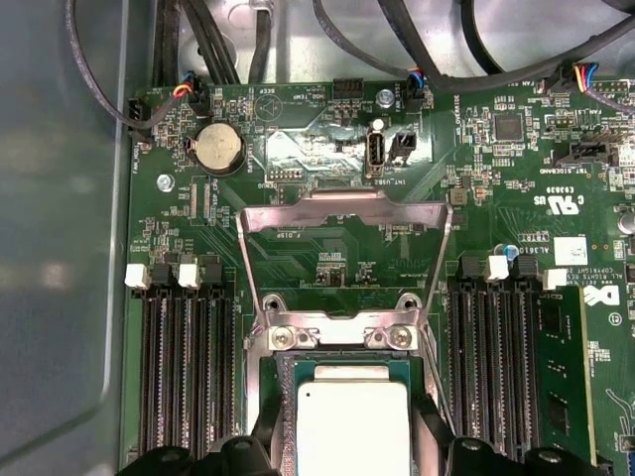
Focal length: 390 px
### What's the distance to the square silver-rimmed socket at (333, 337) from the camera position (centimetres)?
15.4 cm.

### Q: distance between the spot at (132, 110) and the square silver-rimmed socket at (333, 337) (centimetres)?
~12.5 cm

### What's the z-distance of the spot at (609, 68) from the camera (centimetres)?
Maybe 17.9 cm.

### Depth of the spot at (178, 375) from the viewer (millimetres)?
About 157 mm from the camera.

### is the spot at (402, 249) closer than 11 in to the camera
Yep.

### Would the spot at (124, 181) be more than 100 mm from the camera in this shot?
Yep.

